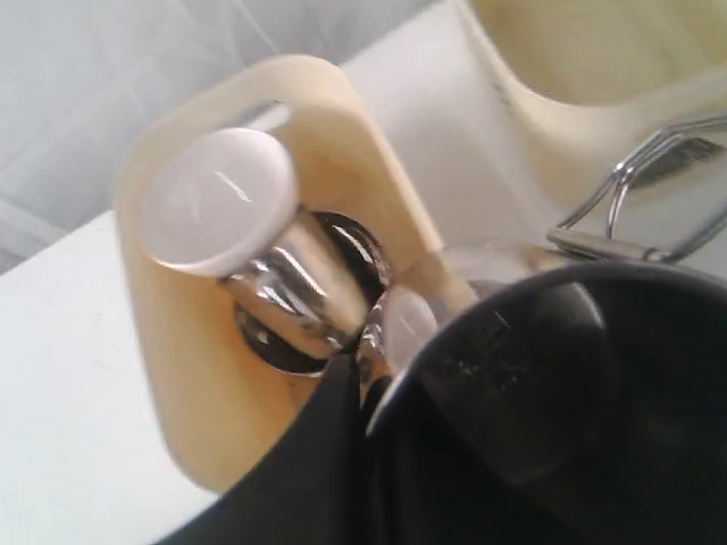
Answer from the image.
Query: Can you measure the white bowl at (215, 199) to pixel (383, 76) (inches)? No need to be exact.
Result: Roughly 9 inches in a straight line.
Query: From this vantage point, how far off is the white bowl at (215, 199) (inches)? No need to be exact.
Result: I'd estimate 15 inches.
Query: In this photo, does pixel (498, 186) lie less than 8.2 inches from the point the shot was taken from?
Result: No
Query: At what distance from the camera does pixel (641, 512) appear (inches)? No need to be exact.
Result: Pixel (641, 512) sits about 5 inches away.
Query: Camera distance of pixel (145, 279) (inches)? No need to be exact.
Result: Estimated at 14 inches.
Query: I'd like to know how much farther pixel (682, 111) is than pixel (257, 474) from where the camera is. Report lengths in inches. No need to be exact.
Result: 9 inches farther.
